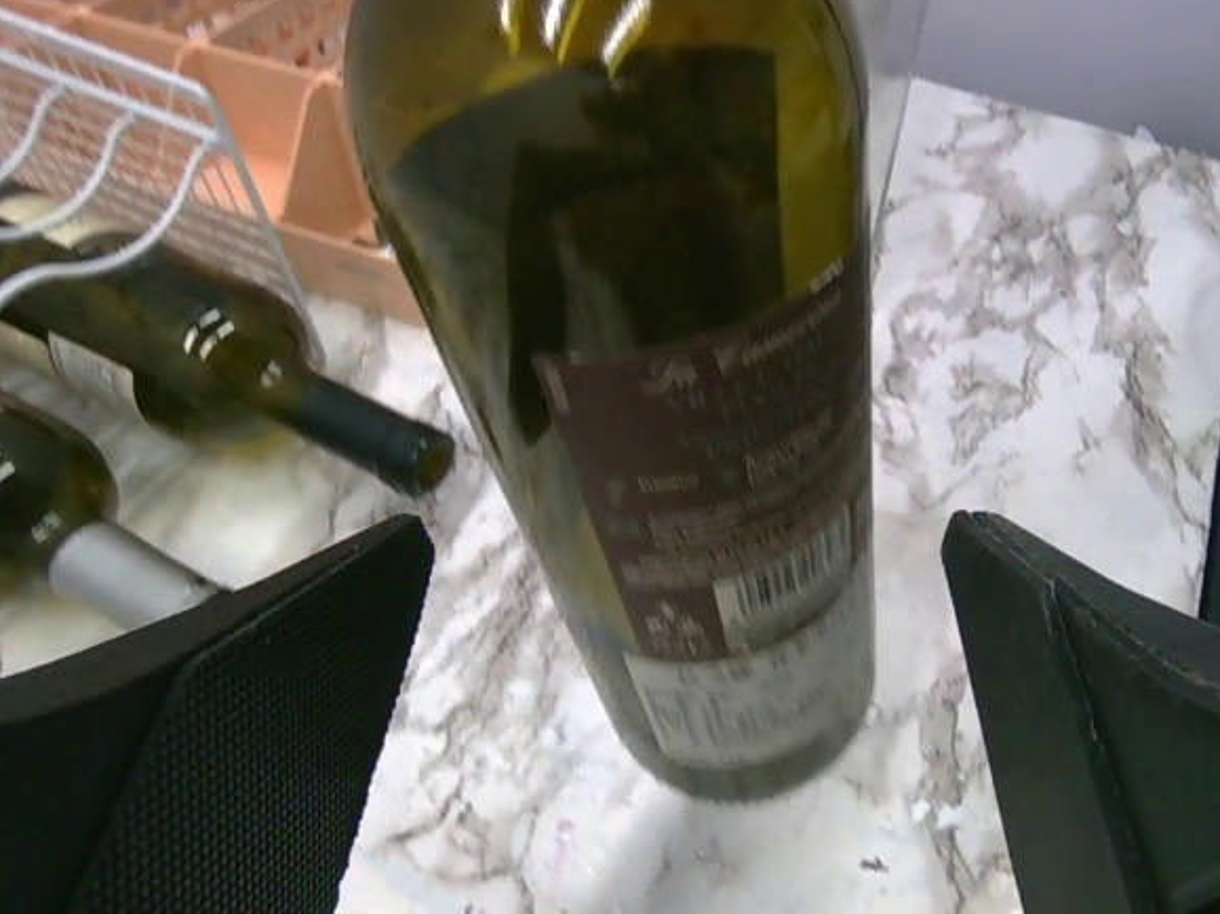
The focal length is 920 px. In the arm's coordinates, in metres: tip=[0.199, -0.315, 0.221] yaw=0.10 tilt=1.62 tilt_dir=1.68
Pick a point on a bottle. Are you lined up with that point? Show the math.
Bottle: pixel (607, 70)
Going straight down, the gripper lands at: (686, 535)
Gap right in the image ≈ -0.011 m
Gap up in the image ≈ 0.013 m
Image right, in the arm's axes = (cos(yaw), sin(yaw)) = (cos(0.10), sin(0.10)) = (0.995, 0.100)
Image up, in the arm's axes = (-sin(yaw), cos(yaw)) = (-0.100, 0.995)
Move = gap right × image right + gap up × image up = -0.011 × (0.995, 0.100) + 0.013 × (-0.100, 0.995) = (-0.012, 0.012) m
Target = tip + move = (0.199, -0.315) + (-0.012, 0.012) = (0.187, -0.303) m
Distance to move = √((-0.012)² + 0.012²) = 0.017 m
Lined up (within 0.02 m)? 0.017 < 0.02, so yes
